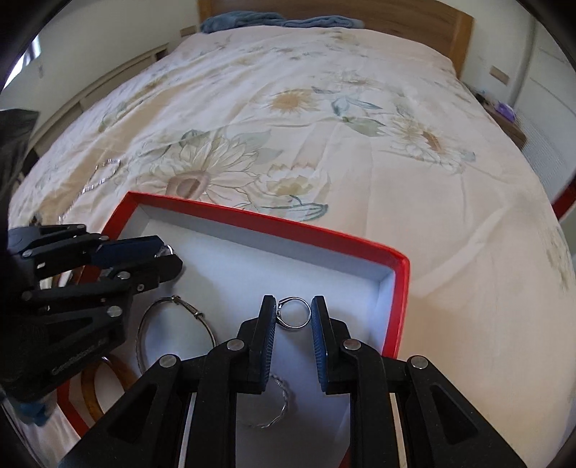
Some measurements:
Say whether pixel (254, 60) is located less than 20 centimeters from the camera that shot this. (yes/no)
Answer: No
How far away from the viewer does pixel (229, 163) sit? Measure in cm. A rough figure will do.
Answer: Pixel (229, 163) appears at a camera distance of 19 centimeters.
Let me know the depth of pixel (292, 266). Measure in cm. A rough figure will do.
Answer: The estimated depth of pixel (292, 266) from the camera is 14 centimeters.
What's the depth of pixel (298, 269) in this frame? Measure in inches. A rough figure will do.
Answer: Measured from the camera, pixel (298, 269) is 5 inches away.
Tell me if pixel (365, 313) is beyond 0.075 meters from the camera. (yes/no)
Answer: Yes
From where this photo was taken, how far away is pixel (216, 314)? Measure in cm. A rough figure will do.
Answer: Pixel (216, 314) sits 13 centimeters from the camera.
